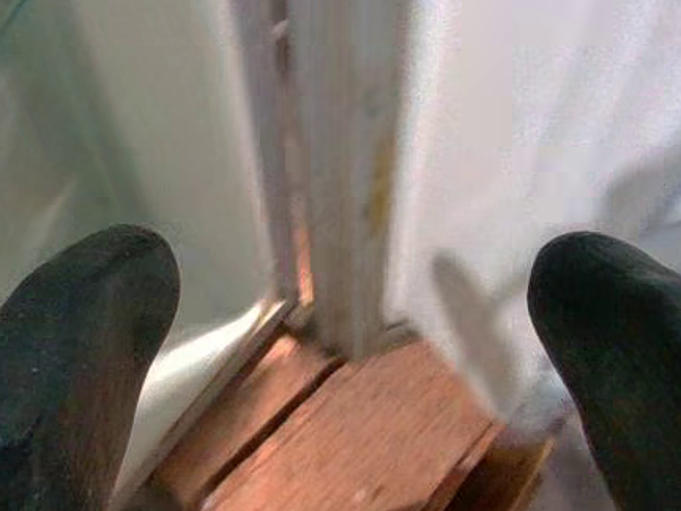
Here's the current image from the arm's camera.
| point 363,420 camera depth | 40 cm |
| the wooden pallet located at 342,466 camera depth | 39 cm |
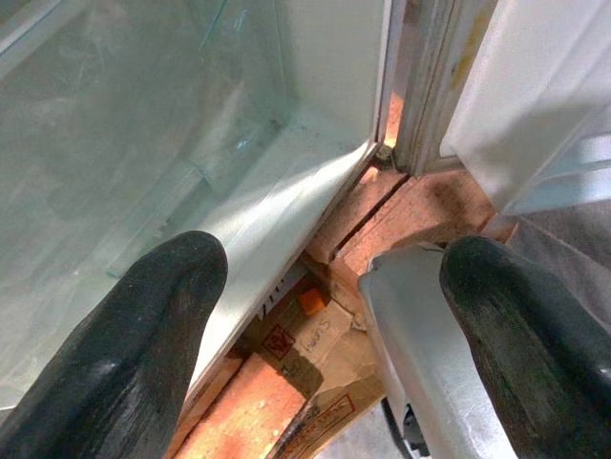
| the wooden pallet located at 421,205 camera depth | 42 cm |
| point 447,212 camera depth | 41 cm |
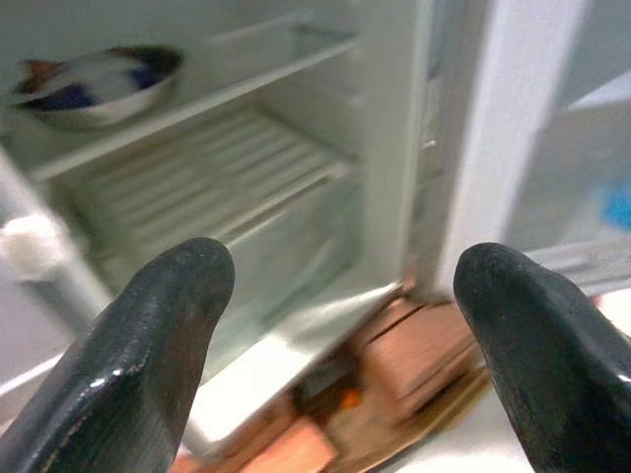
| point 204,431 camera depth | 58 cm |
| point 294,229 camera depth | 60 cm |
